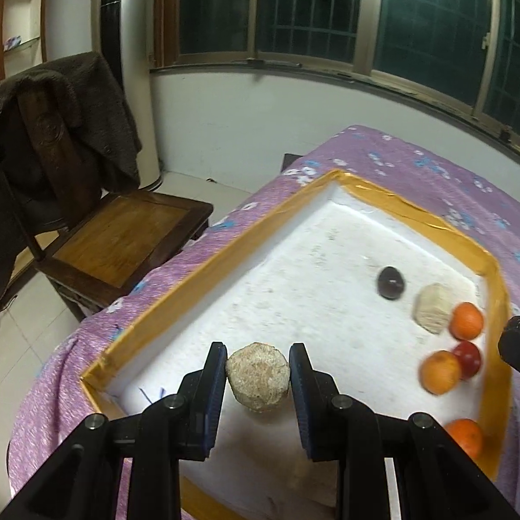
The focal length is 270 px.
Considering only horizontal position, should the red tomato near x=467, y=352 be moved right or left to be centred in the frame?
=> Left.
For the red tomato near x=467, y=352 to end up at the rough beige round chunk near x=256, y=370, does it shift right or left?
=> Left.
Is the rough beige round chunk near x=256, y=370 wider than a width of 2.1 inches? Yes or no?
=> No.
